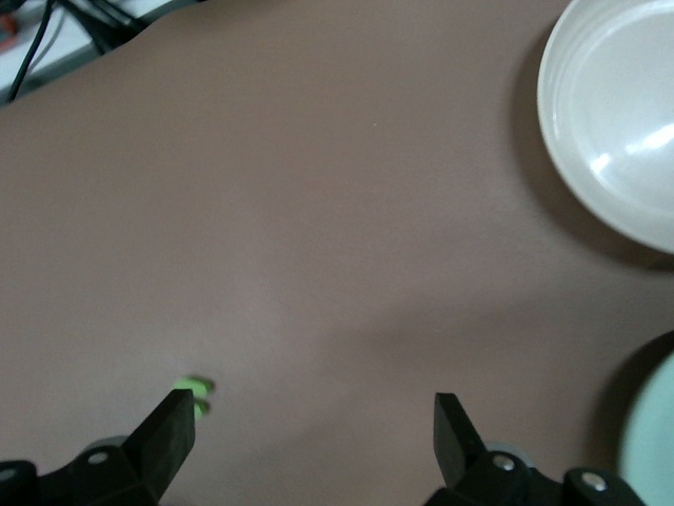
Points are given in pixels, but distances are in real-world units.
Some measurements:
What's the as-the-crow-flies distance from the spot at 435,228 to the spot at 409,150? Answer: 5.8 cm
Checking: how far is the spot at 500,115 from the spot at 245,363? Answer: 24.6 cm
Are the camera and the spot at 245,363 separated by more than 20 cm? Write 1 for yes and 0 for no. Answer: 1
Length of the straight line joining the spot at 456,93 and the spot at 541,140? Answer: 6.7 cm
How far is the spot at 207,176 from me, looking through this camera? Answer: 29.7 cm
How far away does the spot at 435,228 sit from the point where this was shot? Answer: 27.8 cm
